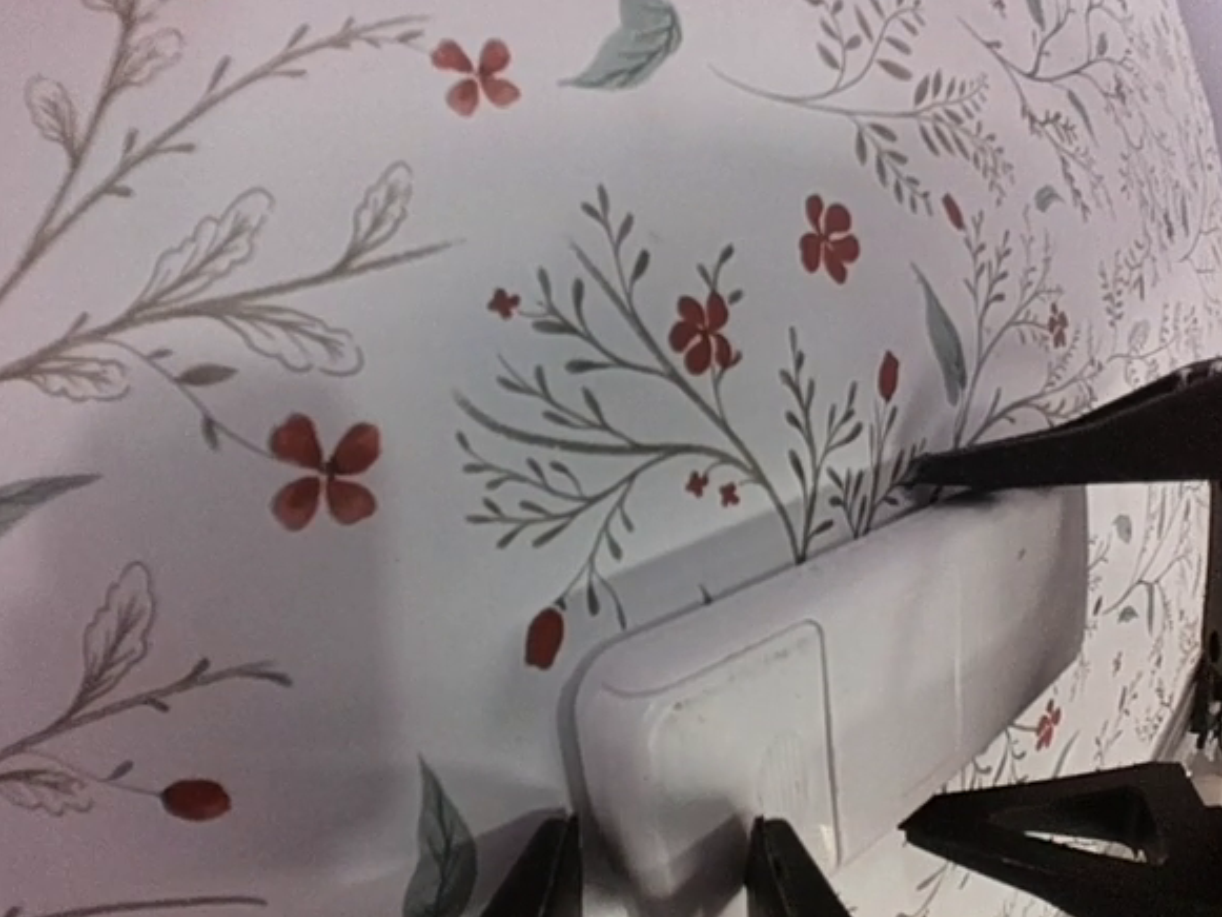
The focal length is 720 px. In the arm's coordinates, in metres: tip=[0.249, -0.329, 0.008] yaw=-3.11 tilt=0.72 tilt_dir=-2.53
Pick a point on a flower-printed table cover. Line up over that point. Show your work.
Flower-printed table cover: at (451, 335)
Going straight down, the gripper lands at: (664, 854)
Error right in the image ≈ -0.024 m
Error up in the image ≈ 0.072 m
Image right, in the arm's axes = (cos(yaw), sin(yaw)) = (cos(-3.11), sin(-3.11)) = (-1.000, -0.032)
Image up, in the arm's axes = (-sin(yaw), cos(yaw)) = (0.032, -1.000)
Move = error right × image right + error up × image up = -0.024 × (-1.000, -0.032) + 0.072 × (0.032, -1.000) = (0.026, -0.071) m
Target = tip + move = (0.249, -0.329) + (0.026, -0.071) = (0.275, -0.400) m
Distance to move = √(0.026² + (-0.071)²) = 0.076 m
Lined up already (within 0.02 m)? 0.076 ≥ 0.02, so no
